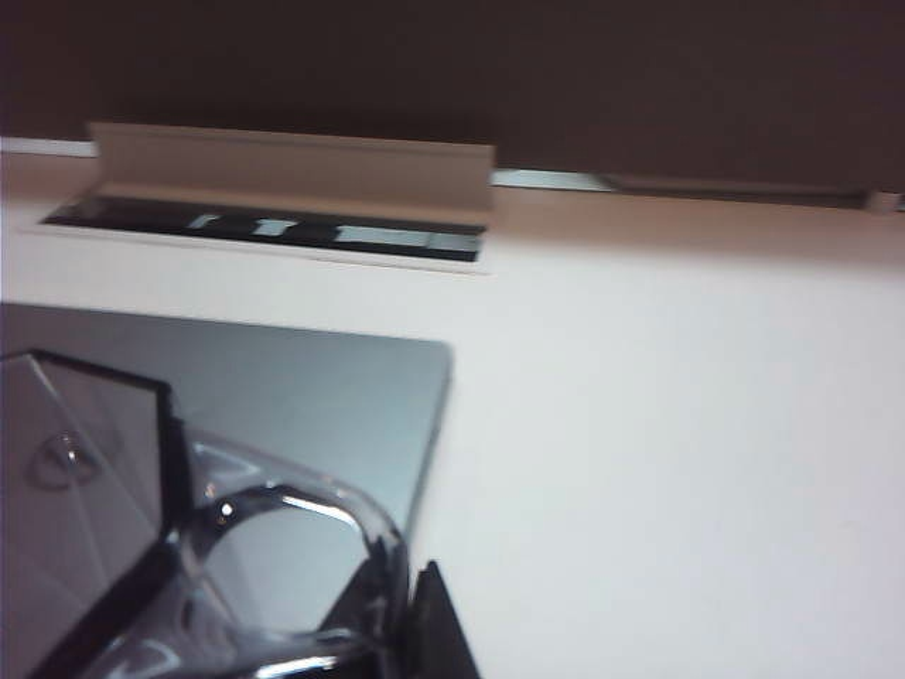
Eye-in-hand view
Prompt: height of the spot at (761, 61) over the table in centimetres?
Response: 11.7

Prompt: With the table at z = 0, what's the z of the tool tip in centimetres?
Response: 15.9

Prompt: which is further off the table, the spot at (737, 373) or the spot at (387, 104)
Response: spot at (387, 104)

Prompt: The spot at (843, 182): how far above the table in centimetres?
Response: 2.7

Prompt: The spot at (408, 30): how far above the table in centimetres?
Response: 13.3

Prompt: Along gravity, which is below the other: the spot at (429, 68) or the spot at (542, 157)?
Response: spot at (542, 157)

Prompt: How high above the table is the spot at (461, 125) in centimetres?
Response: 5.9

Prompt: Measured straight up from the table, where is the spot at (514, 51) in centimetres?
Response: 12.0

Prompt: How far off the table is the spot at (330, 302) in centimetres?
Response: 0.0

